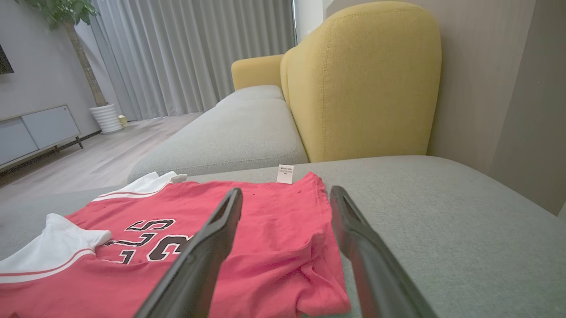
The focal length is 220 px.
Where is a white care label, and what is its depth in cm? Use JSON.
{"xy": [281, 173], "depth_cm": 36.7}
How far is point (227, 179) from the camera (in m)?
0.430
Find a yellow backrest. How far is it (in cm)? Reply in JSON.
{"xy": [360, 70], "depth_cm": 47.9}
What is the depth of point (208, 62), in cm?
334.1
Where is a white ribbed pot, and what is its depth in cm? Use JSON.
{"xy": [105, 114], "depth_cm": 286.0}
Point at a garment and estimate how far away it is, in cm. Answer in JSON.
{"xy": [77, 275], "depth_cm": 22.4}
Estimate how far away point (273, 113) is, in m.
1.048
